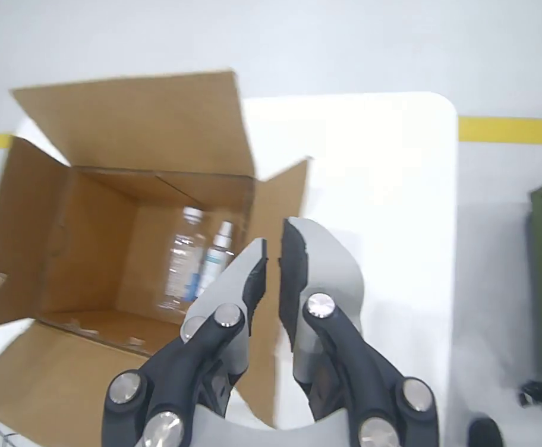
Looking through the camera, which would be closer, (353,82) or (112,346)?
(112,346)

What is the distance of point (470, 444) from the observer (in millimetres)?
803

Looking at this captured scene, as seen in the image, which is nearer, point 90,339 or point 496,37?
point 90,339

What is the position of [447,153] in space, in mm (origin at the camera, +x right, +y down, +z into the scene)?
(282, -112, 444)

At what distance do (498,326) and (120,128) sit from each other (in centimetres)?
115.8

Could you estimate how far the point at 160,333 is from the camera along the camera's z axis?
420 millimetres

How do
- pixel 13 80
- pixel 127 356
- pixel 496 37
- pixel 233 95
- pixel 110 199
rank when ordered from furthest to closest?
pixel 13 80 > pixel 496 37 > pixel 110 199 > pixel 127 356 > pixel 233 95

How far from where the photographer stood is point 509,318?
860 mm

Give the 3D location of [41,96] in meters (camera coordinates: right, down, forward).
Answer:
(-0.270, -0.149, 0.335)

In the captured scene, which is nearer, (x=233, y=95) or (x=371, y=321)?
(x=233, y=95)

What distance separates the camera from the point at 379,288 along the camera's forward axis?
429 mm

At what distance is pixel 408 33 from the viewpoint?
115.0 centimetres

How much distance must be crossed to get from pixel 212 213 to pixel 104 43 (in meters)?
1.622

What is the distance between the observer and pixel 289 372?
1.441 feet

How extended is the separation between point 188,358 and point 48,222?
1.442 ft

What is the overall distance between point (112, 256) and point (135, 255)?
0.041 metres

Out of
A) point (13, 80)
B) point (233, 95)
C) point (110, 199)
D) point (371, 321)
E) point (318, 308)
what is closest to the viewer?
point (318, 308)

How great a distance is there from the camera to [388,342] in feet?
1.340

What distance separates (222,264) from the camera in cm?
46.9

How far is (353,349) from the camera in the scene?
0.073 metres

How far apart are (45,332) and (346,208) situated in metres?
0.472

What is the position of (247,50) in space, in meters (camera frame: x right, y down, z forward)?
(-0.110, -0.784, 1.324)

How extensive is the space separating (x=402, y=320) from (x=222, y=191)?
32.8cm
